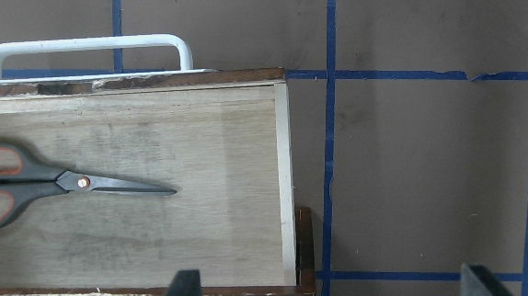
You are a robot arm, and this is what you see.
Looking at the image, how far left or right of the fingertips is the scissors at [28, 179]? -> The side-to-side move that centers the gripper on the scissors at [28, 179] is 0.246 m left.
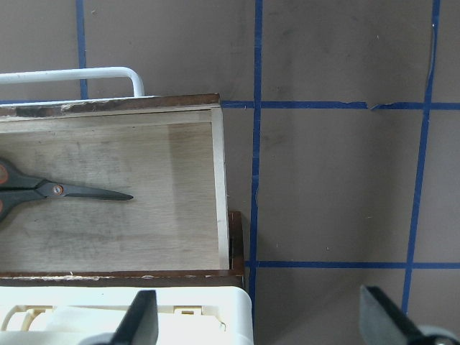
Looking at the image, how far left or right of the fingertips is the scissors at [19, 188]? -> The side-to-side move that centers the gripper on the scissors at [19, 188] is 0.241 m left.
